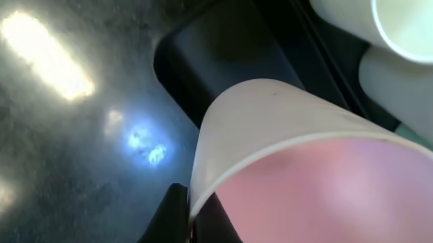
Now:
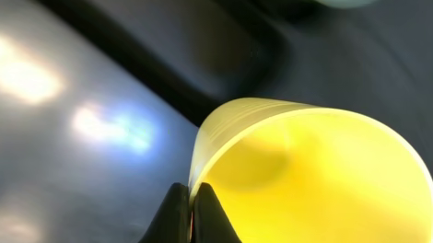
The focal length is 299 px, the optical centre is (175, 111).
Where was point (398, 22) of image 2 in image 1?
out of view
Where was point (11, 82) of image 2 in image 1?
hidden
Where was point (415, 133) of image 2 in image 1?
out of view
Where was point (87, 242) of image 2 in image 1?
out of view
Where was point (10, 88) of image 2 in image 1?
hidden
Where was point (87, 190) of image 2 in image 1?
out of view
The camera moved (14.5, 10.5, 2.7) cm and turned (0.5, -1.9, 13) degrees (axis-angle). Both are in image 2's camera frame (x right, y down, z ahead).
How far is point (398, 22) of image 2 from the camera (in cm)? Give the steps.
In image 1: out of view, so can't triangulate
Depth by eye ~ 25.7 cm
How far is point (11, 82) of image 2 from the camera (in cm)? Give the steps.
In image 1: hidden, so can't triangulate
Depth by eye ~ 22.6 cm
